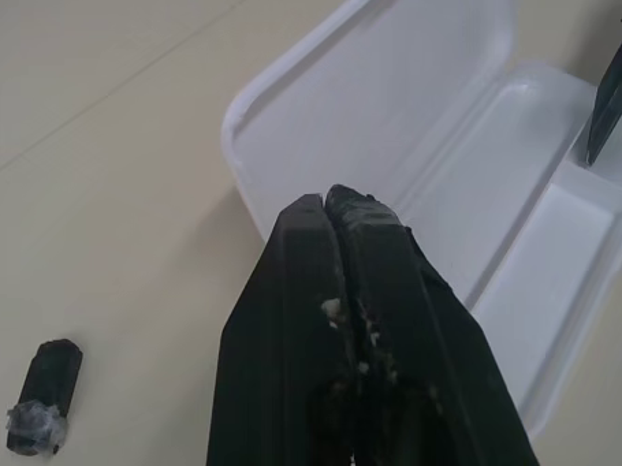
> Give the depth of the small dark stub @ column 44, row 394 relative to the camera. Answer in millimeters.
192 millimeters
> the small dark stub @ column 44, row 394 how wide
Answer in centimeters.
1.8 centimeters
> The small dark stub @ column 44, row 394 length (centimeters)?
3.9 centimeters
